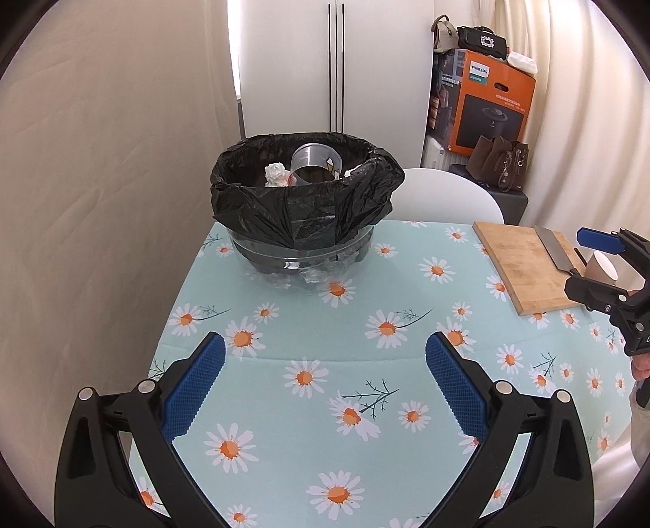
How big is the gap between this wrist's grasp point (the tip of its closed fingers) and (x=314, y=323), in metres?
0.220

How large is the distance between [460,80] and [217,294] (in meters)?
1.189

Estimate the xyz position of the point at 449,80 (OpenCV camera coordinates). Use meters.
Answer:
(0.587, -0.865, 0.829)

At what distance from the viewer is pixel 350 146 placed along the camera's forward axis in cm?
38.5

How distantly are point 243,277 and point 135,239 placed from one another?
0.336 metres

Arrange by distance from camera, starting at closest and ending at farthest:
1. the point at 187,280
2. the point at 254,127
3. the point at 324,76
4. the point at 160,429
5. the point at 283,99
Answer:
the point at 160,429 < the point at 187,280 < the point at 324,76 < the point at 283,99 < the point at 254,127

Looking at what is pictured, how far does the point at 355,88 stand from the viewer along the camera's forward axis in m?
1.022

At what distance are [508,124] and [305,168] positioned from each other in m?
1.177

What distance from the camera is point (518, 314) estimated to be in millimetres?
334

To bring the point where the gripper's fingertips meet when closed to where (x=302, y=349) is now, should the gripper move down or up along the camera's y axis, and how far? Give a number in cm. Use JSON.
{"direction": "down", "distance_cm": 7.8}

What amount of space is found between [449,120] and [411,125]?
0.257 metres

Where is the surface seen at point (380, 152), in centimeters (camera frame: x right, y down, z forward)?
(7.4, -14.7, 30.2)

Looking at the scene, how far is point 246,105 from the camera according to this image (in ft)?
3.546

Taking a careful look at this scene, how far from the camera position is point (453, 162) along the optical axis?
3.516ft

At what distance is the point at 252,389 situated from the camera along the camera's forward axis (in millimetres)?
274

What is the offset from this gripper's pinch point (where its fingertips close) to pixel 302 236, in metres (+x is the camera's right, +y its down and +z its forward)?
(-0.024, -0.065, 0.146)

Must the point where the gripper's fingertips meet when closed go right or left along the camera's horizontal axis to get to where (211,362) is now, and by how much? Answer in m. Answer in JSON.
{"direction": "left", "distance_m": 0.048}

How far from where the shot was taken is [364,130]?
118.6 cm

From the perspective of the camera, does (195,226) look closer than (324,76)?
Yes

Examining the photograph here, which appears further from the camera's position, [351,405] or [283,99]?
[283,99]

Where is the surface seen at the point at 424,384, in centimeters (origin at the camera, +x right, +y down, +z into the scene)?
(12.7, 15.2, 27.3)

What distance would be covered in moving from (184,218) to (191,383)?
775 mm

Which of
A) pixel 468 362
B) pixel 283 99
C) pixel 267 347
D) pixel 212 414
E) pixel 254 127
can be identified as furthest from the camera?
pixel 254 127

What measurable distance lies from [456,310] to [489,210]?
34.3cm

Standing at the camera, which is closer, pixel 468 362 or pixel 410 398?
pixel 468 362

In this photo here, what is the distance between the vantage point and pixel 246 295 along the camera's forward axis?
380mm

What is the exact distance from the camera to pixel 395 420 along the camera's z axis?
0.796 feet
